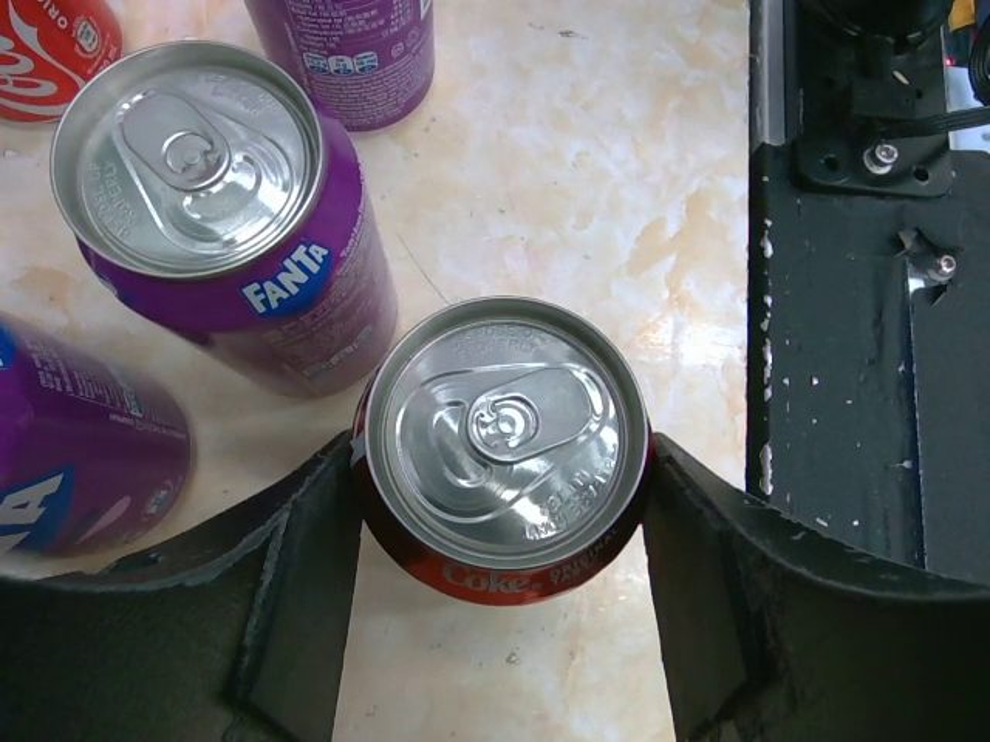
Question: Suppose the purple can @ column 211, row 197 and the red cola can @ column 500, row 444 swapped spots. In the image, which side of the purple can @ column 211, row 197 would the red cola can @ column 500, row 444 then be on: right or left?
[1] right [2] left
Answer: 2

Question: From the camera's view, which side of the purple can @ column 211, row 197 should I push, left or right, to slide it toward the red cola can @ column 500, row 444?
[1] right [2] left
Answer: 2

